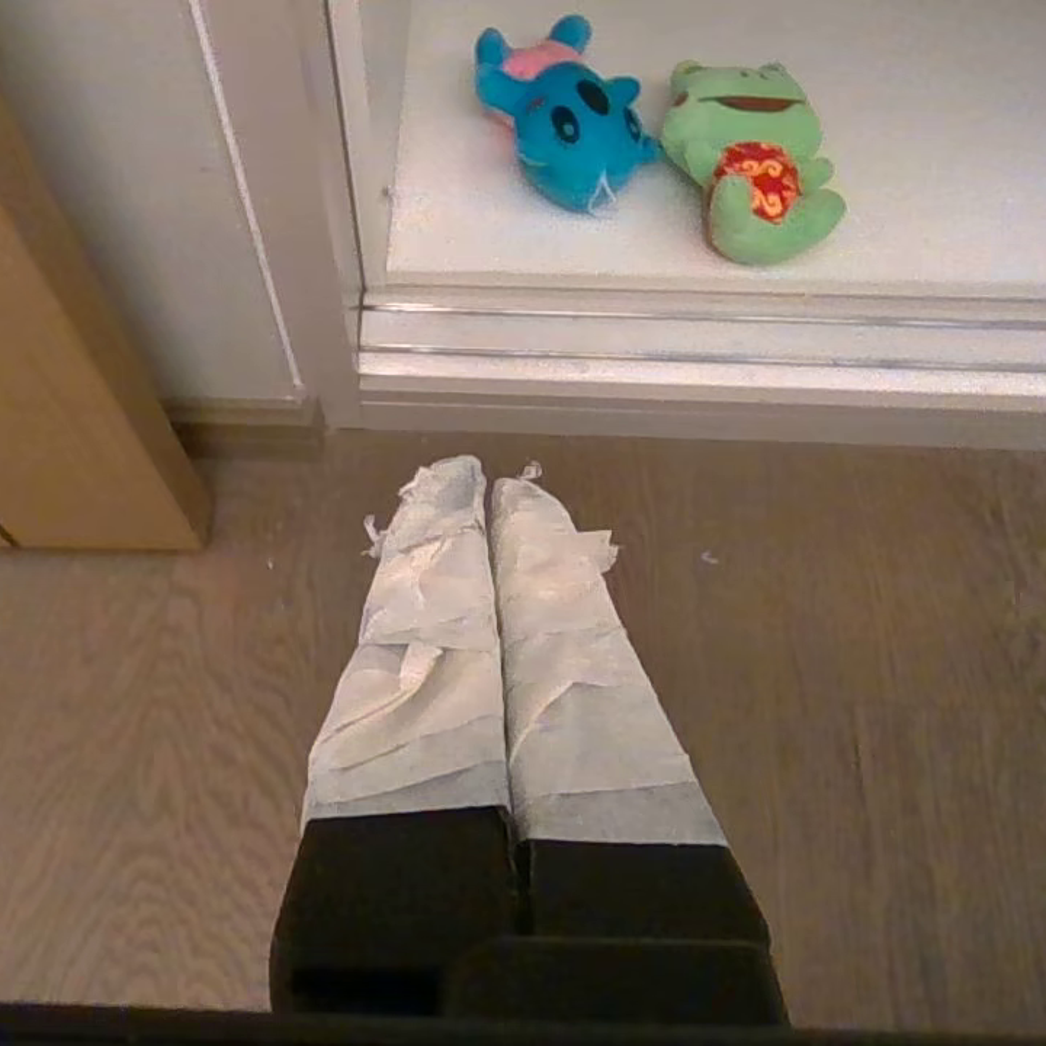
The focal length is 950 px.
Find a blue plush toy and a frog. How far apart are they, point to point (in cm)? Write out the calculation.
Blue plush toy: pixel (583, 143), depth ≈ 76.5 cm
Frog: pixel (738, 135), depth ≈ 76.0 cm
Offset across the image ≈ 12.5 cm
Depth offset = 76.5 - 76.0 = 0.5 cm
Straight-line distance = sqrt(offset across the image^2 + depth offset^2) = sqrt(12.5^2 + 0.5^2) = 12.5 cm
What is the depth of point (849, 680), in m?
0.73
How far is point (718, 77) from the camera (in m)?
0.78
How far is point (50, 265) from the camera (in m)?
0.47
